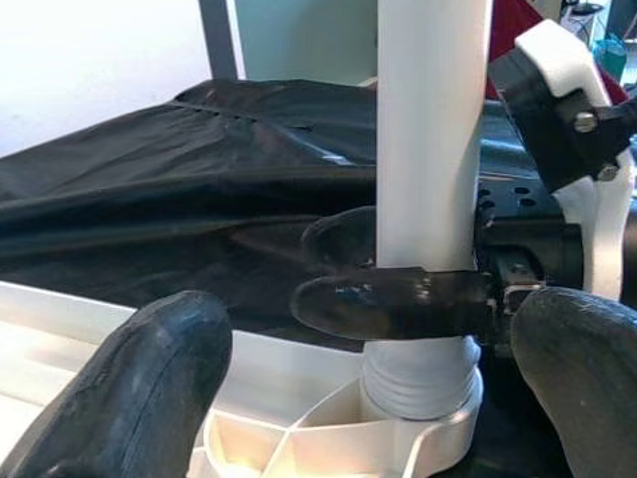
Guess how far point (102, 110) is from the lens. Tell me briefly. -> The camera is separated from point (102, 110) by 74.3 centimeters.
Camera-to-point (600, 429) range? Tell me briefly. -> From the lens, point (600, 429) is about 7.5 centimeters away.
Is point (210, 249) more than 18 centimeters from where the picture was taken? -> Yes
